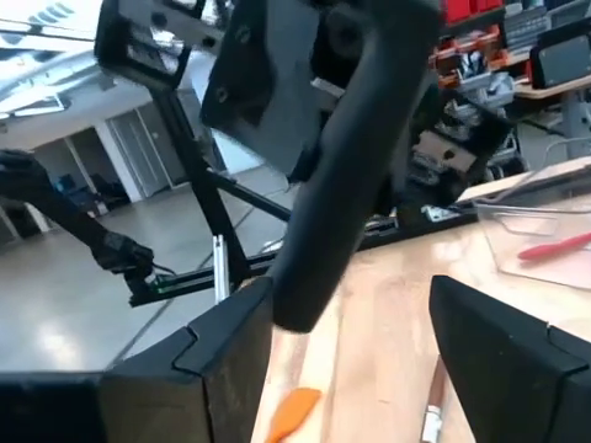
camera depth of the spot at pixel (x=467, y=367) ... 84 millimeters
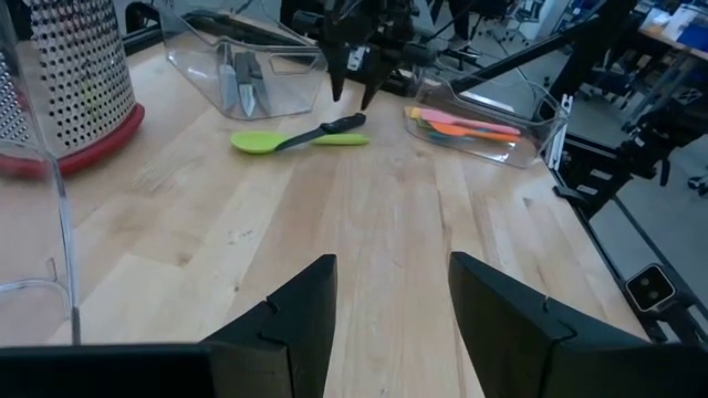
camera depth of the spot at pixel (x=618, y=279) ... 444 millimeters
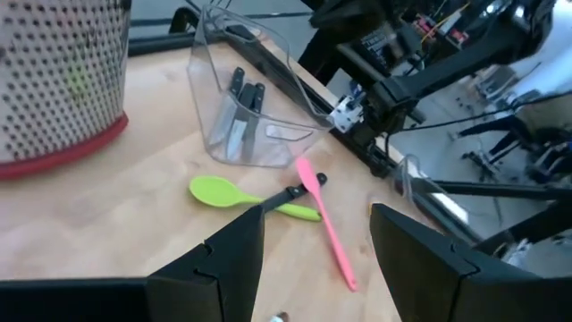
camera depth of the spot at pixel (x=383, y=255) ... 92 millimeters
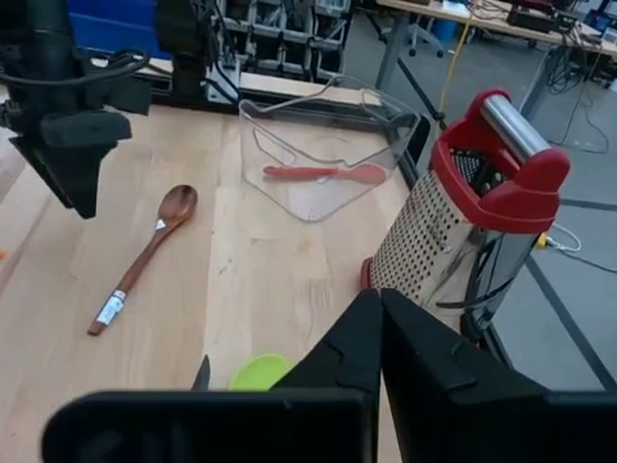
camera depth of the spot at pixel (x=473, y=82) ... 3780 millimeters
